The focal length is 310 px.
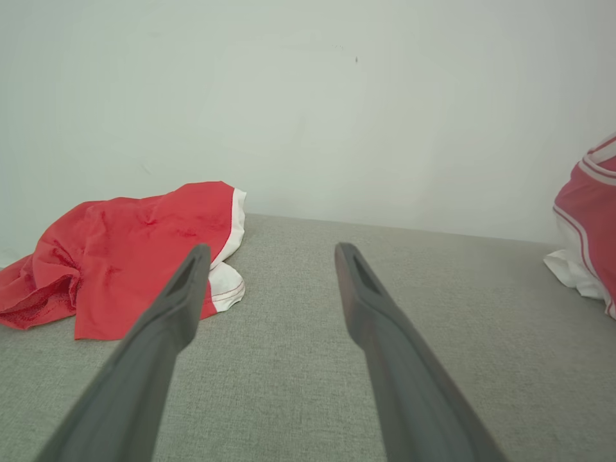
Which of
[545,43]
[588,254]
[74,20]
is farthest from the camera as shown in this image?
[545,43]

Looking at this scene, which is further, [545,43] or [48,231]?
[545,43]

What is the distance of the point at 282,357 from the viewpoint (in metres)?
0.238

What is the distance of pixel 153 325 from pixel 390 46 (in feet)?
2.014

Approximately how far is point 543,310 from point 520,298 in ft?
0.077

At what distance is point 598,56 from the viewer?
0.576 meters

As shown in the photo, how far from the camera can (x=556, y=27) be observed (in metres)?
0.556

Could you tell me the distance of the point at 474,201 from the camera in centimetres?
66.5

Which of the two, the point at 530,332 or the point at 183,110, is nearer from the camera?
the point at 530,332

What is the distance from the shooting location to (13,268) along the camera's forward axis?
274 millimetres

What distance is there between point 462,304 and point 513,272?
5.22 inches

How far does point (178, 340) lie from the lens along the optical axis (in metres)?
0.077

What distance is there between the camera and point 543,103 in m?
0.602

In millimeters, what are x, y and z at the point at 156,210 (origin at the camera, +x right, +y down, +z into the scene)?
(-194, -28, 381)

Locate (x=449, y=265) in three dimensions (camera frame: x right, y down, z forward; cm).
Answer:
(17.1, 4.3, 39.6)

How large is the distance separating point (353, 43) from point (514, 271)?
1.422ft

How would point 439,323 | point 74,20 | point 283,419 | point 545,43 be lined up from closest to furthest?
point 283,419 < point 439,323 < point 74,20 < point 545,43

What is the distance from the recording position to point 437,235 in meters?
0.493

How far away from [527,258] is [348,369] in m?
0.357

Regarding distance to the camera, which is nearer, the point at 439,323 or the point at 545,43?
the point at 439,323

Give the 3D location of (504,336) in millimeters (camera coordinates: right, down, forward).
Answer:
(176, 95, 292)

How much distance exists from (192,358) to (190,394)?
2.9cm

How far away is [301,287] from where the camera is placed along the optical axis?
31.2 cm
